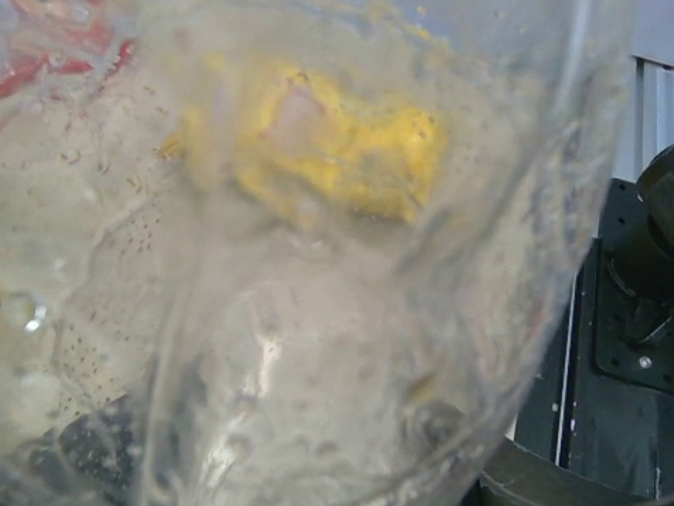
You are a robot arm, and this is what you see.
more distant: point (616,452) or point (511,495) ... Point (616,452).
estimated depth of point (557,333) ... 44 cm.
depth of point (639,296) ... 44 cm.
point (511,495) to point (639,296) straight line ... 44 cm.
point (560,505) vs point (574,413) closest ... Point (560,505).
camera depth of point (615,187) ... 51 cm.
